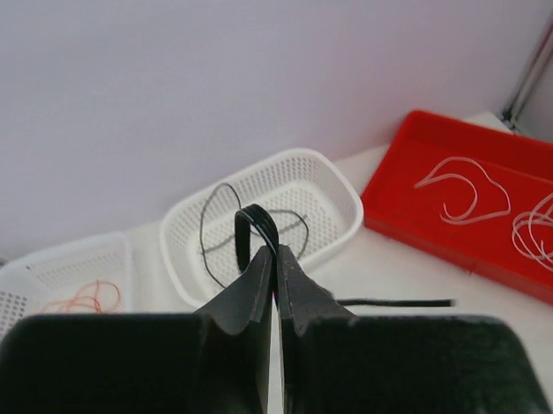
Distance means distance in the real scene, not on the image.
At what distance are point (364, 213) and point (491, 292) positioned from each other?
0.247 m

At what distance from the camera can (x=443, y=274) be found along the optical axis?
0.602m

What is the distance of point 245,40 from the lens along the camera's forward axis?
0.512 meters

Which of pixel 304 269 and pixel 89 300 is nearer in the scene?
pixel 304 269

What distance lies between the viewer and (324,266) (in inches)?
25.47

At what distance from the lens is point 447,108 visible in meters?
0.762

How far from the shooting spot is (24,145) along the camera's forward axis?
0.540m

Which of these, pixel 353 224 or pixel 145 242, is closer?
pixel 353 224

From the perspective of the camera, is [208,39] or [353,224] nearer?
[208,39]

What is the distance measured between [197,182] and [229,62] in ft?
0.878

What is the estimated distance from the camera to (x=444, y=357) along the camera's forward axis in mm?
31

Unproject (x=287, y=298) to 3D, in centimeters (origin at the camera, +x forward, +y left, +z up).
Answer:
(8.8, -0.3, -2.3)

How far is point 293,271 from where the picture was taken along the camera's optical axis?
0.357 ft

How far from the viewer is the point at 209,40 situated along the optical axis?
1.630 feet

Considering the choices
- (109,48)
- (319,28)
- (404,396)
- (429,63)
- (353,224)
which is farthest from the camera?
(429,63)

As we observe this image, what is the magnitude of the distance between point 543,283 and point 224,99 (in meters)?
0.566

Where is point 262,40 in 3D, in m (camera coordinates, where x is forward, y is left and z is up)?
(0.519, 0.021, 0.250)

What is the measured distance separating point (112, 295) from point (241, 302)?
680 mm

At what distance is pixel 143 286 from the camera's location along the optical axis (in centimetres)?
67.9

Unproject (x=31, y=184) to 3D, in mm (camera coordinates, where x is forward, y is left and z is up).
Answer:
(599, 426, 39)

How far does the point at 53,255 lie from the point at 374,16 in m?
0.703

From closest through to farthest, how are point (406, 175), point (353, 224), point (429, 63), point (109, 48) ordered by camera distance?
point (109, 48) < point (353, 224) < point (429, 63) < point (406, 175)

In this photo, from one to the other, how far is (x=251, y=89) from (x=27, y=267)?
0.535 m
